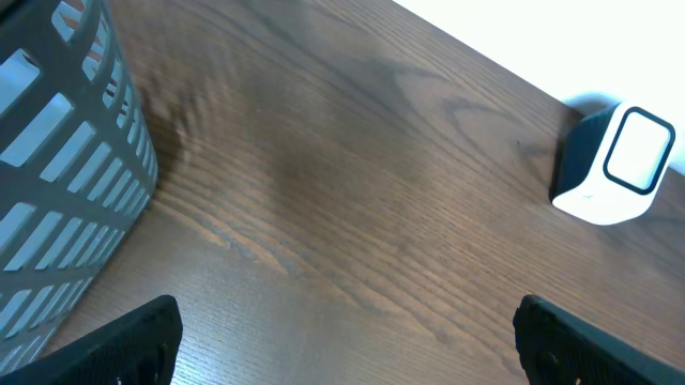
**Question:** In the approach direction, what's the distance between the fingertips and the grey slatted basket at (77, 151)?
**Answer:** about 4.1 inches

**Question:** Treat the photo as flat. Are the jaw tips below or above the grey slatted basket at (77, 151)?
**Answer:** below

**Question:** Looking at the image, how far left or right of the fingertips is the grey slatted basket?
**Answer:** left 5.6 inches

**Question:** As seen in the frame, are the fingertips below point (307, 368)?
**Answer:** no

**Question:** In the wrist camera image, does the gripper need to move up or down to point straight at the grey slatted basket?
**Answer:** up

